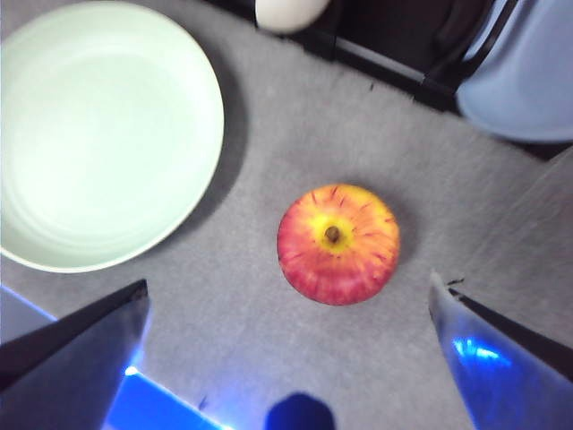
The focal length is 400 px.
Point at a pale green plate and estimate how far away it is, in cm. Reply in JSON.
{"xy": [112, 105], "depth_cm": 31.4}
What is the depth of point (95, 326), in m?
0.097
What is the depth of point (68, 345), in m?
0.087
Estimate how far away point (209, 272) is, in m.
0.286
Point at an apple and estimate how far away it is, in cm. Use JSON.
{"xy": [338, 232], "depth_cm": 22.4}
